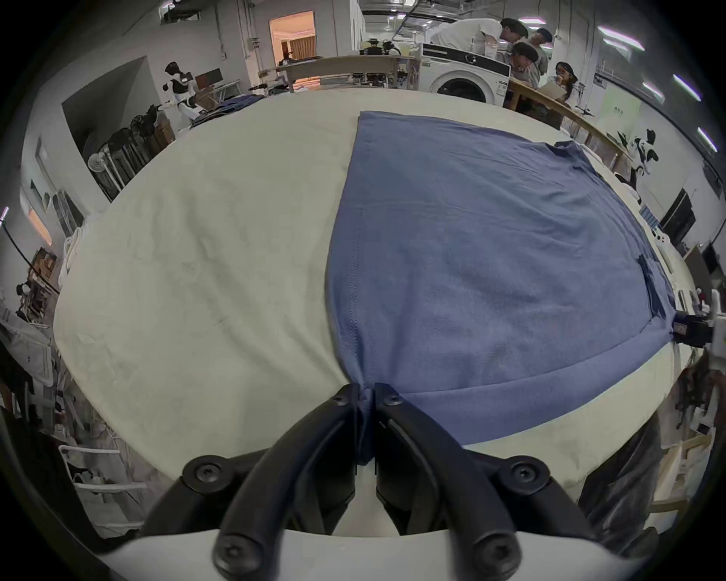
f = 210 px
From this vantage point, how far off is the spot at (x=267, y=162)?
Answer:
234 mm.
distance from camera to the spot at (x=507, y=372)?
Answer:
140 mm.
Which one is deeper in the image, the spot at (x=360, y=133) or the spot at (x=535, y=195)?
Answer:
The spot at (x=360, y=133).
